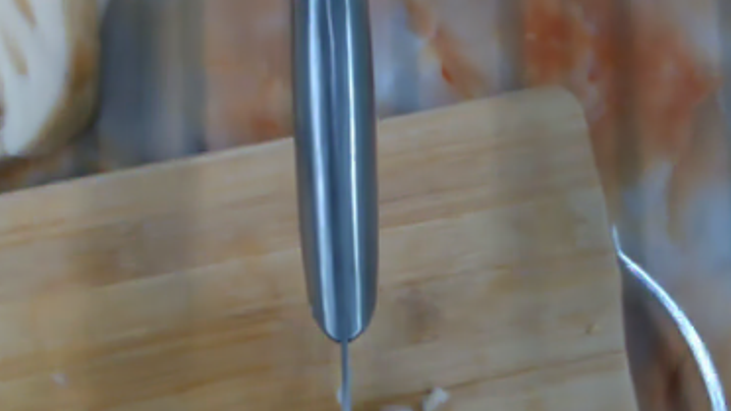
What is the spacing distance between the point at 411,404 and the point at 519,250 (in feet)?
0.212

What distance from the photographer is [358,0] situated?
16.4 centimetres

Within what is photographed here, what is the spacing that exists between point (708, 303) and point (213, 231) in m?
0.179

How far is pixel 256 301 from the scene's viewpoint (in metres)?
0.309

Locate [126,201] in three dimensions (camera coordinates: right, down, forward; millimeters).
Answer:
(-84, -1, 313)

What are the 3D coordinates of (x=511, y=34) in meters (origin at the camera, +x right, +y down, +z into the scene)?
(0.055, -0.064, 0.333)

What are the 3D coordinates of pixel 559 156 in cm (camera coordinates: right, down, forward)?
(6.8, -1.7, 31.2)

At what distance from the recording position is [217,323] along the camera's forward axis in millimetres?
308

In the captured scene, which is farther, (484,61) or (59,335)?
(484,61)

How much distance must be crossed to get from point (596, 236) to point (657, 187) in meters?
0.037

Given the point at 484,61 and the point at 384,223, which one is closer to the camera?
the point at 384,223

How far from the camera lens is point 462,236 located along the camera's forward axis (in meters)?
0.310

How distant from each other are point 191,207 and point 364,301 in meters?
0.156

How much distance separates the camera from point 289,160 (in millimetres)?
314

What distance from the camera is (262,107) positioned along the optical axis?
0.333 metres

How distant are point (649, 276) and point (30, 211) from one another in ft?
0.731

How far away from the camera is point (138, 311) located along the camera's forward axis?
0.309 meters

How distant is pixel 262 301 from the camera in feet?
1.012

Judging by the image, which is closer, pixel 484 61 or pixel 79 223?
pixel 79 223

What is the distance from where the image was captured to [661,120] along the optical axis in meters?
0.329
